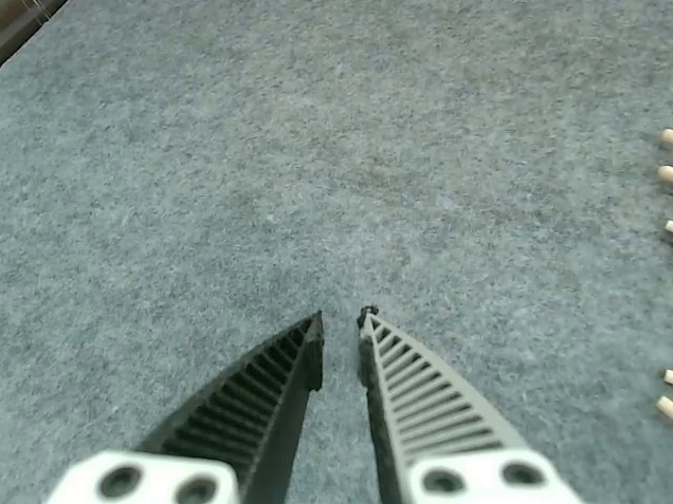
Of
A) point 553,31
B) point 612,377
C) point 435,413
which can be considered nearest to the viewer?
point 435,413

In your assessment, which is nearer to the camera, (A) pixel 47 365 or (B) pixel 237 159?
(A) pixel 47 365

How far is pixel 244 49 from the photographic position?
31.6cm

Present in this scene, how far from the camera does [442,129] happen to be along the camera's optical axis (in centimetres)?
24.1

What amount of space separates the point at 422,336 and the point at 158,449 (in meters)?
0.126

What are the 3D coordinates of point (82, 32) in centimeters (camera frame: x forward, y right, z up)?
(38.0, -20.2, 17.5)

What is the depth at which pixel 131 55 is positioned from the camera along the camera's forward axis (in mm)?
344

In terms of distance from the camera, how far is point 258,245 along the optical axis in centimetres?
23.2

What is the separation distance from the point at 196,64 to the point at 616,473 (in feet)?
1.036

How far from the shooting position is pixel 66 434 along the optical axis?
8.02 inches

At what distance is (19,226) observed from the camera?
0.279 meters

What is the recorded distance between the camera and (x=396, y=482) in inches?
3.20

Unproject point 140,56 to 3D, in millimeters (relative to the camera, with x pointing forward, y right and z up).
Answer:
(341, -140, 139)

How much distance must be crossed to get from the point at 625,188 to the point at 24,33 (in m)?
0.456

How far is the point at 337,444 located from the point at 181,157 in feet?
0.604

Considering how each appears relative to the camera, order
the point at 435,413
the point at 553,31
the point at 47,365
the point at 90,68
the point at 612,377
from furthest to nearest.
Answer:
the point at 90,68 → the point at 553,31 → the point at 47,365 → the point at 612,377 → the point at 435,413

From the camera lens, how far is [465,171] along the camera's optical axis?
22.5cm

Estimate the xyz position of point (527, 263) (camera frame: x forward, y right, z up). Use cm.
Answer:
(19.5, 7.7, -0.5)

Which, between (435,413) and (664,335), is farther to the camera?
(664,335)

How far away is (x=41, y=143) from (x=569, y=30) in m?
0.328

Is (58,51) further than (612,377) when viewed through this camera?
Yes

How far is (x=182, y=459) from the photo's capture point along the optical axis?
80 mm

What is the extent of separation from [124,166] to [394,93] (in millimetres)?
163
